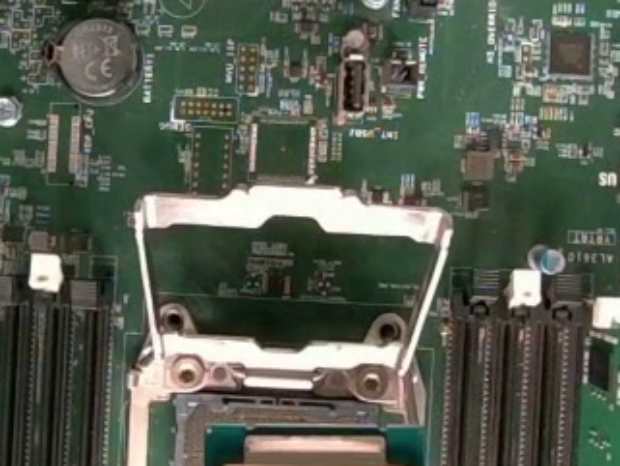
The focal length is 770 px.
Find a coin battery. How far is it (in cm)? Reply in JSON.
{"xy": [95, 57], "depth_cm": 19.4}
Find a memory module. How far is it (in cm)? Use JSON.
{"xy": [607, 459], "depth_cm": 17.6}
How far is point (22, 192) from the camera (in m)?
0.200
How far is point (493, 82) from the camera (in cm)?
20.0
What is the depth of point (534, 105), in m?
0.200
